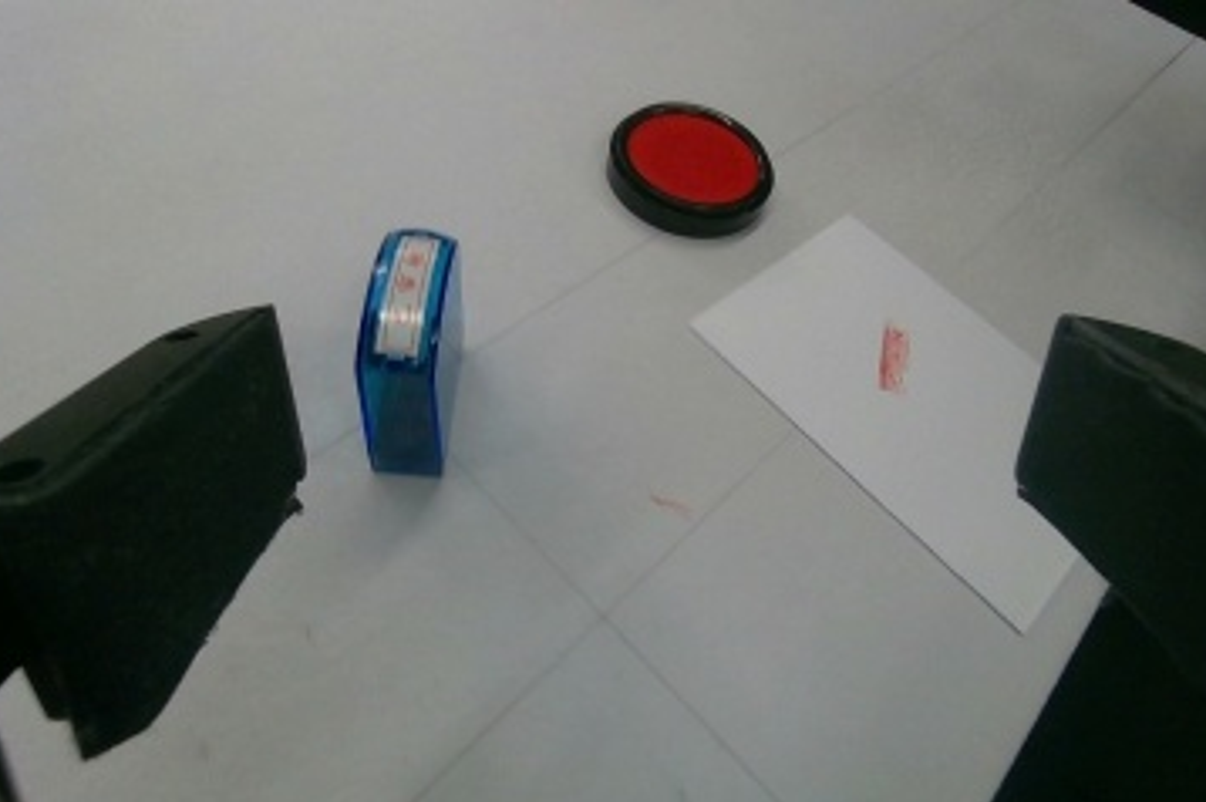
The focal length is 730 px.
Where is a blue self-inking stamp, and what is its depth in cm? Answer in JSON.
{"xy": [409, 342], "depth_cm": 17.6}
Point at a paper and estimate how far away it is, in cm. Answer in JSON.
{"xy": [880, 362], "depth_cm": 27.1}
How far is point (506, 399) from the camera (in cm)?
23.4
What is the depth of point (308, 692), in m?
0.18
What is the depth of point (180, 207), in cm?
25.4
